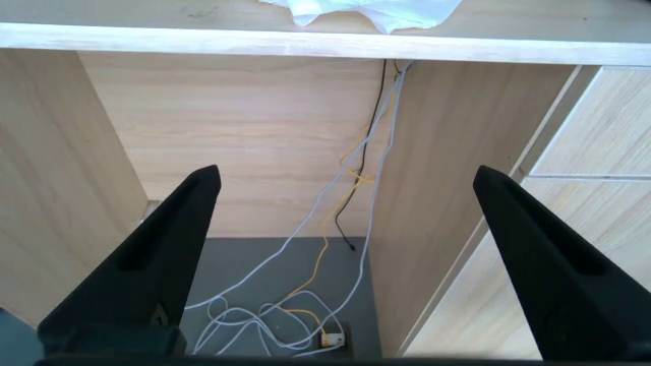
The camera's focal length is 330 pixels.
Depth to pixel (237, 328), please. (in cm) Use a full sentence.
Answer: Pixel (237, 328) appears at a camera distance of 101.6 cm.
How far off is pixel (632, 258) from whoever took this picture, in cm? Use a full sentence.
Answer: From where the picture was taken, pixel (632, 258) is about 58.0 cm away.
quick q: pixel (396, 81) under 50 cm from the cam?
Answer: no
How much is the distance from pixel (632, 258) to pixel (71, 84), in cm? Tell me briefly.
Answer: Straight-line distance, pixel (632, 258) to pixel (71, 84): 111.7 cm.
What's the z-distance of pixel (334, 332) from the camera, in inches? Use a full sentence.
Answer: Seen from the camera, pixel (334, 332) lies at a depth of 39.8 in.
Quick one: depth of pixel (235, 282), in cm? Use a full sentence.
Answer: The distance between the lens and pixel (235, 282) is 109.2 cm.
